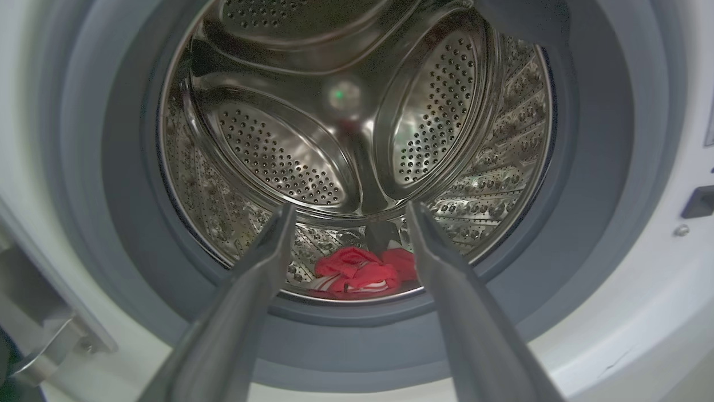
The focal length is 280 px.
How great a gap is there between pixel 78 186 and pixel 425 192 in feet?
1.75

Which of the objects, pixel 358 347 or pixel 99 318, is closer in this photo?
pixel 99 318

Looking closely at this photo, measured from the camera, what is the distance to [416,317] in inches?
11.07

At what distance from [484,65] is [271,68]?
0.36 meters

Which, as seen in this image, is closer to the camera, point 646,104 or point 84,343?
point 646,104

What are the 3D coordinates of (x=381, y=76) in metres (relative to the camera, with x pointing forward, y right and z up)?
(0.473, 0.042, 0.211)

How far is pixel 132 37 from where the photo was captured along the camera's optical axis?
0.10 meters

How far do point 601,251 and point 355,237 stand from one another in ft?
1.42

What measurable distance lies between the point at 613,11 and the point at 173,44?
218 mm

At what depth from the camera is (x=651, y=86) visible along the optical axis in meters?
0.12

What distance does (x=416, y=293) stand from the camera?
30.6 cm

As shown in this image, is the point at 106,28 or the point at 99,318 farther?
the point at 99,318

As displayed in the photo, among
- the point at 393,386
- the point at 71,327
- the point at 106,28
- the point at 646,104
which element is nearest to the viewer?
the point at 106,28

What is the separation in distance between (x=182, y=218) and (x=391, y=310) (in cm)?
21.8

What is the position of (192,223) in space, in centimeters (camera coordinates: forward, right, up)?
(24.9, -14.5, -2.0)

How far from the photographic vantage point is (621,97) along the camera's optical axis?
5.35 inches

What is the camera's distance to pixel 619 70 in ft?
0.42

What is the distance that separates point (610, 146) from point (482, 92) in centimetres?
38.6

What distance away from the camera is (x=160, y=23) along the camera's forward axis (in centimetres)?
12.1

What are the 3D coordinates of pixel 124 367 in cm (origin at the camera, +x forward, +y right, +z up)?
(21.5, -18.1, -13.0)

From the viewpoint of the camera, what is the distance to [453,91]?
1.660 feet

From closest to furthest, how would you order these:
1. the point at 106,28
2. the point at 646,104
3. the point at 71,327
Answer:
the point at 106,28
the point at 646,104
the point at 71,327

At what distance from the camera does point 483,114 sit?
0.51m
